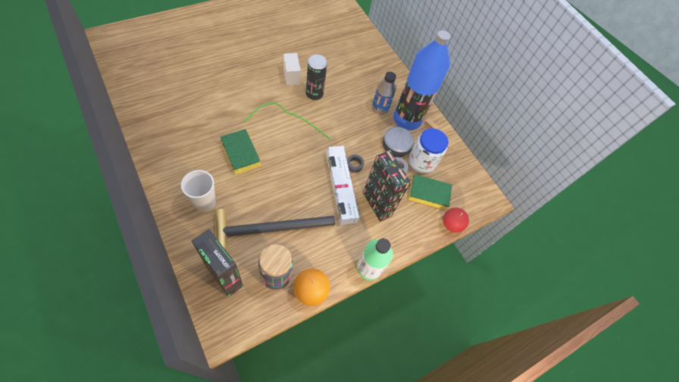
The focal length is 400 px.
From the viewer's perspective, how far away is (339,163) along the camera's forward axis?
1061 millimetres

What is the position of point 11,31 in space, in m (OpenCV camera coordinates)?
(-1.726, -0.840, 2.127)

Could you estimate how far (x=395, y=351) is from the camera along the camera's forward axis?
1.616m

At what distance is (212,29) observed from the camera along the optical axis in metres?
1.276

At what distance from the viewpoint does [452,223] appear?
39.58 inches

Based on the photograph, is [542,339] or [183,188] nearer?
[183,188]

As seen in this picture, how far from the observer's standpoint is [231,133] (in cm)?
107.5

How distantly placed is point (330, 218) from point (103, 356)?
1.113m

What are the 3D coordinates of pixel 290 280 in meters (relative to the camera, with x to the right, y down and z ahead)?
(-0.112, 0.205, 0.929)

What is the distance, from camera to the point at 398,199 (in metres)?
0.951

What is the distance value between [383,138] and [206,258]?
0.594 meters

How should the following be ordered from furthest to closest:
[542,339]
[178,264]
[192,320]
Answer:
[542,339] → [178,264] → [192,320]

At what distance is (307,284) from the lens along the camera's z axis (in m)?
0.864

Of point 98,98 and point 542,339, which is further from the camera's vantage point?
point 542,339

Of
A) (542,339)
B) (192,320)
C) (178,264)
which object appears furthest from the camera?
(542,339)

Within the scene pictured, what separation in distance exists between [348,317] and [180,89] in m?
1.073

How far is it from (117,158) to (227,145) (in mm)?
312

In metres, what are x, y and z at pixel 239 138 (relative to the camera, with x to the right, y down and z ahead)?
(-0.264, -0.140, 1.070)

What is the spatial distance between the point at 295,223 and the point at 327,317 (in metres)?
0.799

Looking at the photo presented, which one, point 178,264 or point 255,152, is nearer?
point 178,264

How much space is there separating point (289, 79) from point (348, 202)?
1.419ft

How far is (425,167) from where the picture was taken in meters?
1.089

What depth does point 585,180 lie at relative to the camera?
213.4 cm
